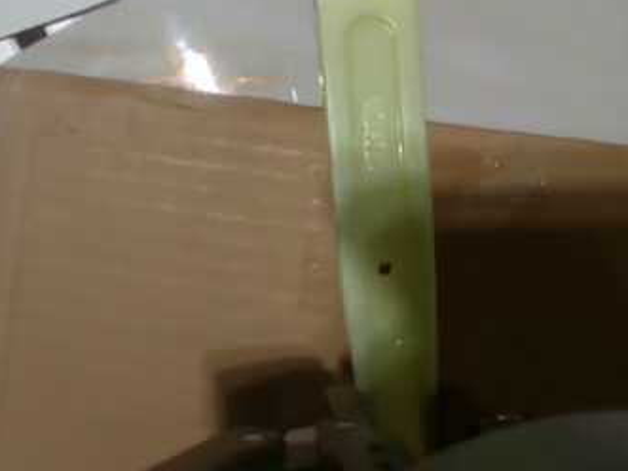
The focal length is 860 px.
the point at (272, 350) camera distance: 278 millimetres
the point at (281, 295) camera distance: 277 millimetres
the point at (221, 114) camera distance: 274 millimetres
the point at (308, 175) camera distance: 276 millimetres
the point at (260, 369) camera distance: 279 millimetres
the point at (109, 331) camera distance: 276 millimetres
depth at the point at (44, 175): 273 millimetres
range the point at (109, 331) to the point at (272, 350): 54 millimetres
